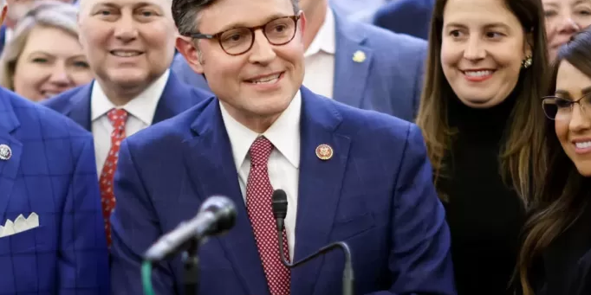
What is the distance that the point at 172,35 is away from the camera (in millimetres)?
9631

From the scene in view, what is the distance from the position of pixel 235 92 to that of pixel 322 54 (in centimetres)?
317

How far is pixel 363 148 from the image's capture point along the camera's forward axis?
7.39 m

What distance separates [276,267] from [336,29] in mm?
3571

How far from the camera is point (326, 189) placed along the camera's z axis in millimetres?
7262

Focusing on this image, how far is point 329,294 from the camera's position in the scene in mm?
7169

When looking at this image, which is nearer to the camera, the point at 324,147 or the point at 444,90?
the point at 324,147

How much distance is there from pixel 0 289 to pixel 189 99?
2.18 metres

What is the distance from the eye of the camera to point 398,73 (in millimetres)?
9993

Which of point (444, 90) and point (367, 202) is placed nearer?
point (367, 202)

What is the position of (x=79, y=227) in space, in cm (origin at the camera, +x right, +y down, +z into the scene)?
(-69, 25, 773)

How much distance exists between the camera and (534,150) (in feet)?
27.6

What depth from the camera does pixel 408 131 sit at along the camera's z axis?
24.3 feet

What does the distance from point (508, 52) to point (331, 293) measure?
1.83 metres

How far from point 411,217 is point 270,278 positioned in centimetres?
46

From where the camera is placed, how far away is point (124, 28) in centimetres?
940

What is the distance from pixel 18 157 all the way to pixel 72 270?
40 cm

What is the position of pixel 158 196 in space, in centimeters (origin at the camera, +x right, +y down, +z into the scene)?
(-41, 15, 729)

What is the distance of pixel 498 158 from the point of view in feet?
28.2

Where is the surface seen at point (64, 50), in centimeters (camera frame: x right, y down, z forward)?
(-113, -48, 1185)

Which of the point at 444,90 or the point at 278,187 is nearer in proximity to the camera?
the point at 278,187
